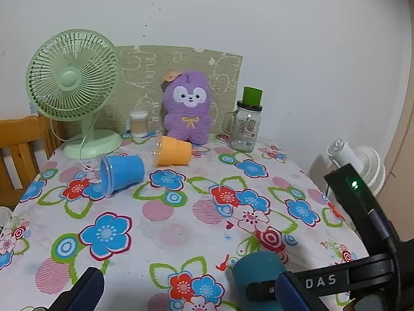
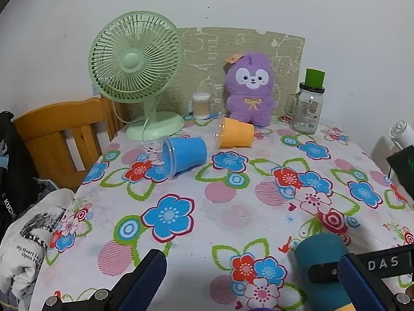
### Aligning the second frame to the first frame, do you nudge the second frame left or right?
left

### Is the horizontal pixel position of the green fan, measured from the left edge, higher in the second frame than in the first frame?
yes

